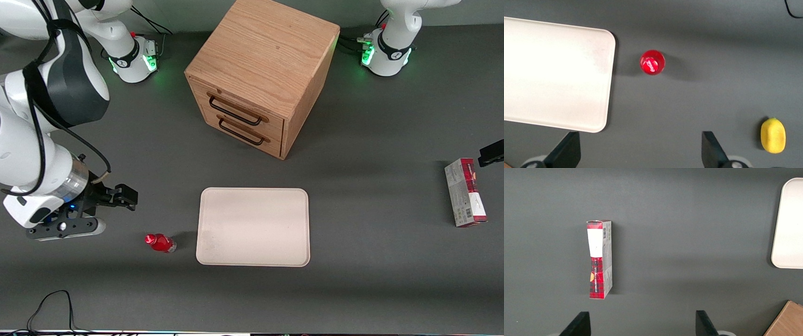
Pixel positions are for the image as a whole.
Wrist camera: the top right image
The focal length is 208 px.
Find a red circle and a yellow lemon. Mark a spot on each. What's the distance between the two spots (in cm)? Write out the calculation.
Red circle: pixel (652, 63), depth ≈ 34.6 cm
Yellow lemon: pixel (772, 136), depth ≈ 48.9 cm
Gap in the image plane ≈ 33.5 cm
Depth gap = 48.9 - 34.6 = 14.3 cm
Distance = √(gap in the image plane² + depth gap²) = √(33.5² + 14.3²) = 36.4 cm
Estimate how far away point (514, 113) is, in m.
0.54
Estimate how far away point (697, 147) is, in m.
0.54
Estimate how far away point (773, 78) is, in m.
0.53
